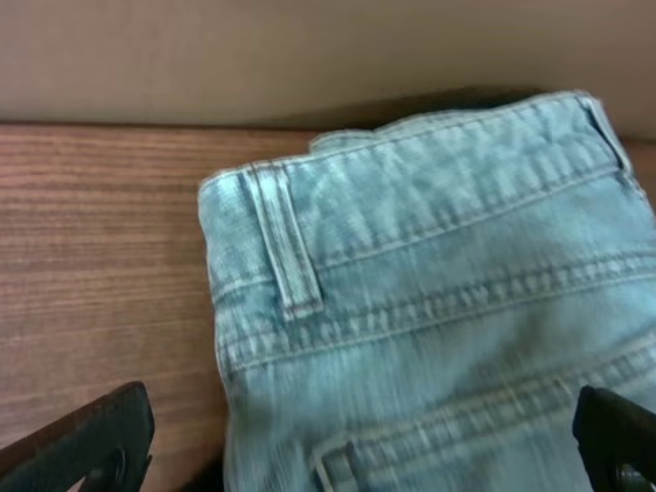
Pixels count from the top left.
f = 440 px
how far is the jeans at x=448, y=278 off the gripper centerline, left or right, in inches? 1.0 inches to the right
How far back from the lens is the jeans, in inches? 5.7 inches
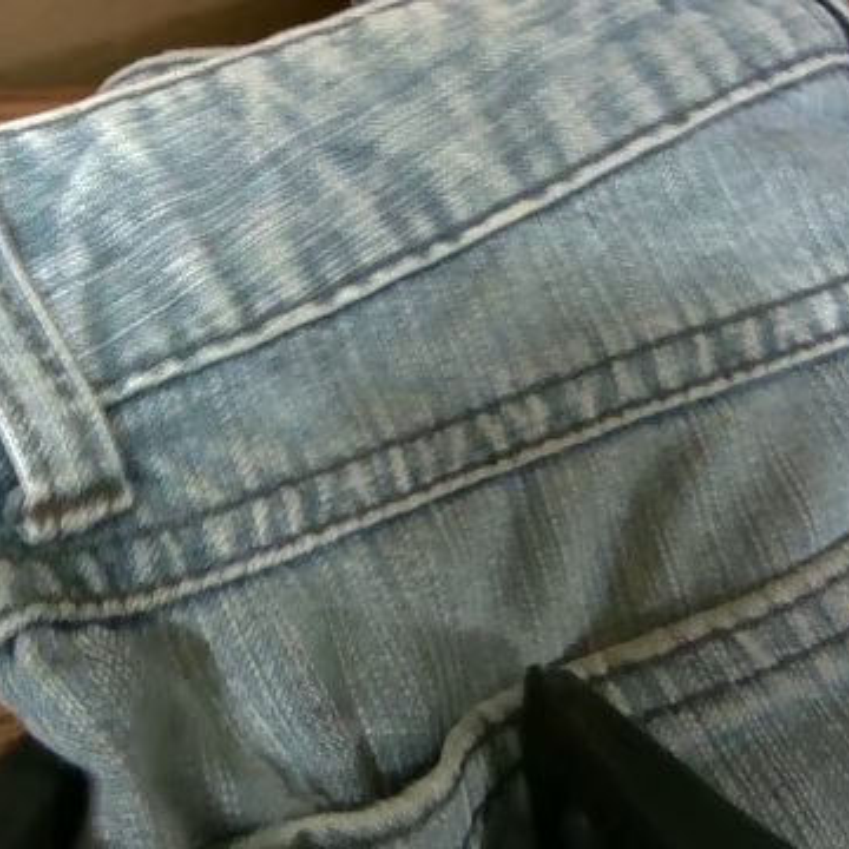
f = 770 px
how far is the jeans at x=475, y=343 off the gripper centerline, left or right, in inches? 0.6 inches to the right
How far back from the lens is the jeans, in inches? 3.7 inches
